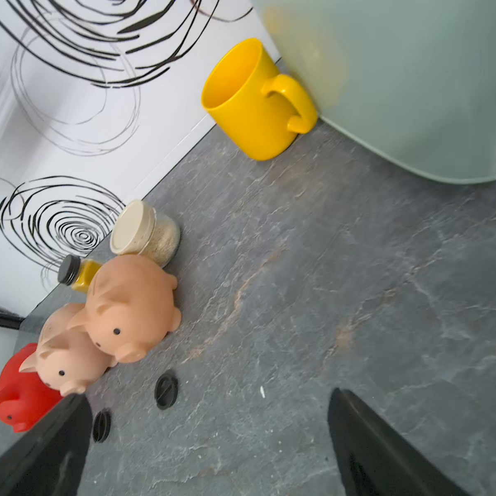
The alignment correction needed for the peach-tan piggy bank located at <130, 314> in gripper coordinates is 9 cm to the left and 10 cm down.
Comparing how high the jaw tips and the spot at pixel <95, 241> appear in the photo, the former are lower.
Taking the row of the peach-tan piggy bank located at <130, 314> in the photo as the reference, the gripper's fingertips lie below it.
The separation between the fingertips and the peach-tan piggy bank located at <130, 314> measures 22 cm.
